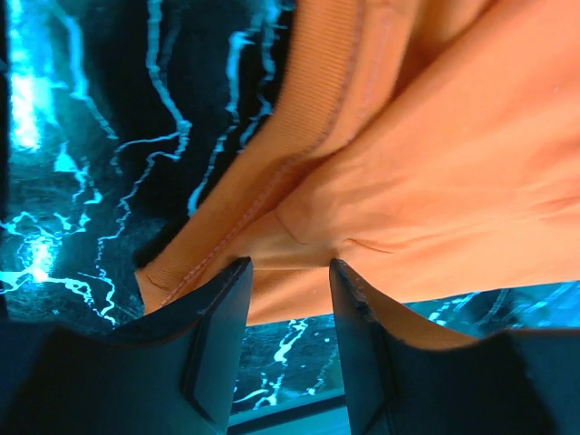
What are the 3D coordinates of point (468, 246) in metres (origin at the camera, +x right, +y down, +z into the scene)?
(0.097, 0.014, 0.191)

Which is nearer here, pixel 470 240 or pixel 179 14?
pixel 179 14

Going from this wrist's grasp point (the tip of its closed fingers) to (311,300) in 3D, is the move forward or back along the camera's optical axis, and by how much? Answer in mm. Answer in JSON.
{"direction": "forward", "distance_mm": 25}

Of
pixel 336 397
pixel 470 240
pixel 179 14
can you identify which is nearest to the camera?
pixel 179 14

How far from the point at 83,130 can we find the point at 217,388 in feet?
0.271

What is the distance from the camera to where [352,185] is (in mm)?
131

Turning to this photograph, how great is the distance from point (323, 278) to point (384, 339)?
0.315 feet

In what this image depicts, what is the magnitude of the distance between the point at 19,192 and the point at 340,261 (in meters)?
0.108

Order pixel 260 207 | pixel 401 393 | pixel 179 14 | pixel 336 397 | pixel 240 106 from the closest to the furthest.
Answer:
pixel 401 393
pixel 179 14
pixel 240 106
pixel 260 207
pixel 336 397

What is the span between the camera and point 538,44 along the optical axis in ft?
0.394

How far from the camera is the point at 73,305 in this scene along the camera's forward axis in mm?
133

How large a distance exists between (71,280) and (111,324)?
1.23 inches

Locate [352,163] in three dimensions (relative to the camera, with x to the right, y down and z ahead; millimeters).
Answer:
(22, -20, 125)

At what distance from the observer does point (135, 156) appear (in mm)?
104

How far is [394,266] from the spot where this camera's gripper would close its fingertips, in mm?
62

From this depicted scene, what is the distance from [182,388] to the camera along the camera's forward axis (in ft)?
0.236

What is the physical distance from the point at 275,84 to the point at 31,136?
6.7cm

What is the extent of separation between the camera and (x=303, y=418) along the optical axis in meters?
0.313

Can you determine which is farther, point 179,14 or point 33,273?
point 33,273

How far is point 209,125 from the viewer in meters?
0.107

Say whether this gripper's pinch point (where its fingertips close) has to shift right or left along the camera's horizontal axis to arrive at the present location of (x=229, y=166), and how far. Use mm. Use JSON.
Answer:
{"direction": "left", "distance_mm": 19}

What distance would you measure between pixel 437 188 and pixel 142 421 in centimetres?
13.4

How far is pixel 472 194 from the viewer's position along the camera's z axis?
0.521 feet

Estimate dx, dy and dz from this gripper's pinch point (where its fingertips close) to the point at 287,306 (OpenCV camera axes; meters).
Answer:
(0.000, 0.022, 0.022)

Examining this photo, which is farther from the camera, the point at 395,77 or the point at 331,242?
the point at 331,242

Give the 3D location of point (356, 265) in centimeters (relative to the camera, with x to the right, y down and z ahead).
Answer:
(3.1, 2.1, 16.7)

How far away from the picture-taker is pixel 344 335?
123 millimetres
